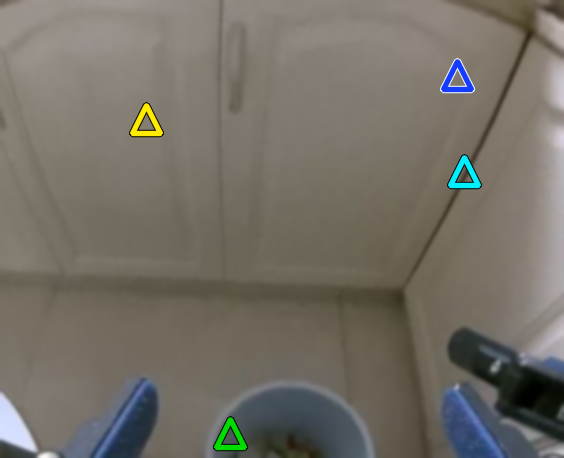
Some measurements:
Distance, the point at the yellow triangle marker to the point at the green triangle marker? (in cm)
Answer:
around 54.3 centimetres
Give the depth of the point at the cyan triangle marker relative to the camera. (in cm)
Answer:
around 61.8 centimetres
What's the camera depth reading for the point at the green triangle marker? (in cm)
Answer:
around 60.7 centimetres
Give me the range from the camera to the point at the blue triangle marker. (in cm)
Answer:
around 49.0 centimetres
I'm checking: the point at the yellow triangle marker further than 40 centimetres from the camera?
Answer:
yes
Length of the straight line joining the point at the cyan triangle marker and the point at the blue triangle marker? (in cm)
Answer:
around 19.0 centimetres
